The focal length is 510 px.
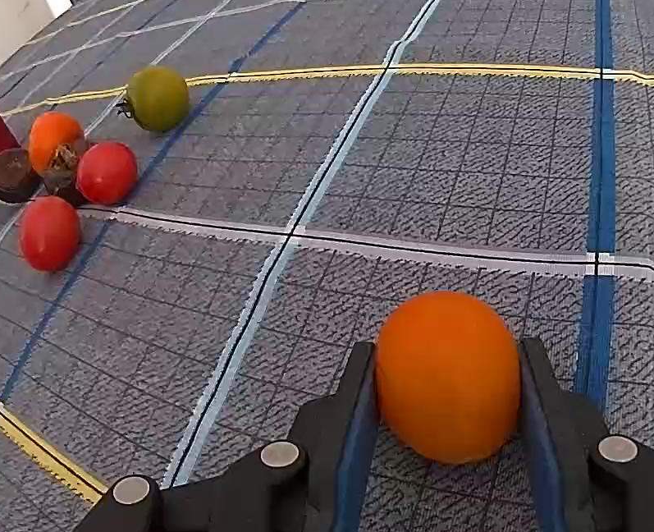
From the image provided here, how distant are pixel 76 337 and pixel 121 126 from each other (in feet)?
0.523

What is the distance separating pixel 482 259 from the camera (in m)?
0.148

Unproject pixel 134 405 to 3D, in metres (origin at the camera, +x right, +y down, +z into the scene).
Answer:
(-0.066, 0.046, 0.158)

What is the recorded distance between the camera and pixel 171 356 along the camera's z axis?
165mm

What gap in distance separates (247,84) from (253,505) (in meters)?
0.246

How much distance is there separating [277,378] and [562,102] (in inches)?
5.99

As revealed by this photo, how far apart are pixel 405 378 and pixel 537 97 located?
0.478 ft

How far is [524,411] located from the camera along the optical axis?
95 millimetres

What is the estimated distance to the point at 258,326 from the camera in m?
0.161

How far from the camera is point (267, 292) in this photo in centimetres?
16.8

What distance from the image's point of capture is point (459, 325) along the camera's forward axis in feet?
0.338

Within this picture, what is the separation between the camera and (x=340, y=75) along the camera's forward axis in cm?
24.6

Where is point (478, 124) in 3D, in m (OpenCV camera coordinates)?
(0.059, -0.056, 0.188)

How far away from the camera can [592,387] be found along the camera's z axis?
0.111m

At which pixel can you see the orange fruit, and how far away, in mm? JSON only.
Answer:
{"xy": [448, 377], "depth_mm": 98}

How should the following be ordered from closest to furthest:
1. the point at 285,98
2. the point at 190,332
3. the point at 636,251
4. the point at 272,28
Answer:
1. the point at 636,251
2. the point at 190,332
3. the point at 285,98
4. the point at 272,28

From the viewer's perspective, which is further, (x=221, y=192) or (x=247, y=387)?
(x=221, y=192)

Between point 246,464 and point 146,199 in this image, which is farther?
point 146,199
